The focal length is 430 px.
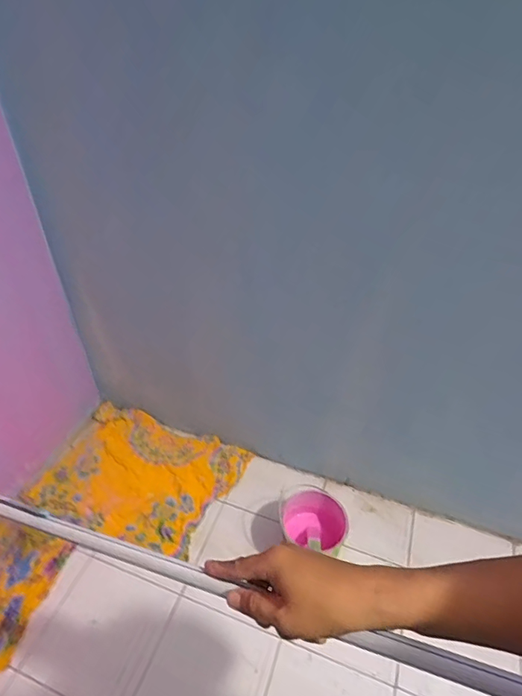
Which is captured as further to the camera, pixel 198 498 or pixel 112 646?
pixel 198 498

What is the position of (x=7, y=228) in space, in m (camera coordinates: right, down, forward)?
(-0.650, -0.307, 1.092)

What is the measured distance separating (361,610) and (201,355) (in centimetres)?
89.6

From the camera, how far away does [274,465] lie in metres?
1.453

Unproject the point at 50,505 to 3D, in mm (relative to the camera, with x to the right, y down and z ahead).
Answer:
(-659, 493, 1333)

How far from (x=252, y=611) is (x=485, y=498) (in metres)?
1.073

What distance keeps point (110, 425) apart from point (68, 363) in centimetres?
30.8

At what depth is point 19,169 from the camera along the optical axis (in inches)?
42.34

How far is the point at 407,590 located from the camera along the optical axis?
348mm

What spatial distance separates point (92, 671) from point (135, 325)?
85.2cm

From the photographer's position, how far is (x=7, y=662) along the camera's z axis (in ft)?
3.429

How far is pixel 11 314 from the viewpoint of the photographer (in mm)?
1178

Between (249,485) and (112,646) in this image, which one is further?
(249,485)

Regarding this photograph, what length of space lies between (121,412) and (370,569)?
136.9 centimetres

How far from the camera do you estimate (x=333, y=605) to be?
34.6 cm

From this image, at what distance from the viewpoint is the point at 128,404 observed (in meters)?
1.570

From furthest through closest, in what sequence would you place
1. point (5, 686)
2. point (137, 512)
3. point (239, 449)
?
point (239, 449) → point (137, 512) → point (5, 686)

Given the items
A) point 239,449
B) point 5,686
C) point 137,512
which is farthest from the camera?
point 239,449

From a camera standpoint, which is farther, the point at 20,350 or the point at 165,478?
the point at 165,478

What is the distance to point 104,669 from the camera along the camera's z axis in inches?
39.27

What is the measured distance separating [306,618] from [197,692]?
886 mm

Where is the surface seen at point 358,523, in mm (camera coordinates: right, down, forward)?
(292, 526, 1278)

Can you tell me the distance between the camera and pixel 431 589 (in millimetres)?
349
